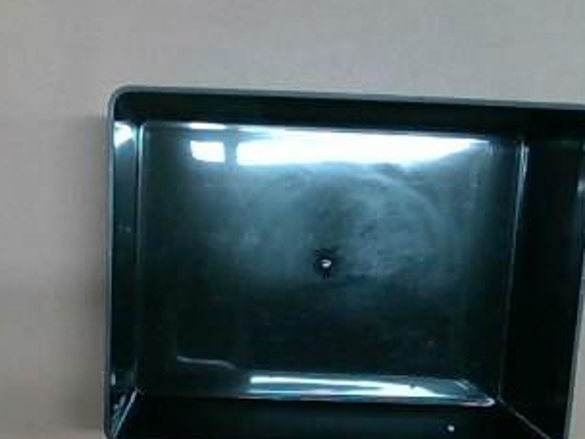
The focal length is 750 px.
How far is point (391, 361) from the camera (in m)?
0.61
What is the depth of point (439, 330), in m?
0.60
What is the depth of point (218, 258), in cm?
59.2
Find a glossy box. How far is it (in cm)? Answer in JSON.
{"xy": [347, 272], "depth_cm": 59.4}
